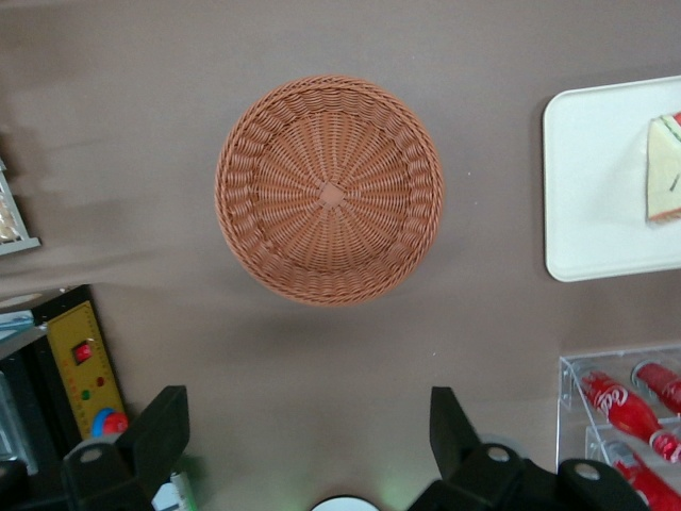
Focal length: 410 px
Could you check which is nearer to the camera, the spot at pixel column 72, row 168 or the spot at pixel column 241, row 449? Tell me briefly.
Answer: Going with the spot at pixel column 72, row 168.
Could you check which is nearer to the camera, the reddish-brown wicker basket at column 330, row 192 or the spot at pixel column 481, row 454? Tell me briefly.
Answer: Going with the spot at pixel column 481, row 454.
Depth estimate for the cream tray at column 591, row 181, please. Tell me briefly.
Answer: The depth is 22.7 inches.
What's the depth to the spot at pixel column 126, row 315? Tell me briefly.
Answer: The depth is 24.3 inches.
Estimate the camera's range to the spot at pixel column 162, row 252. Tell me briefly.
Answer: It's roughly 23.5 inches from the lens.
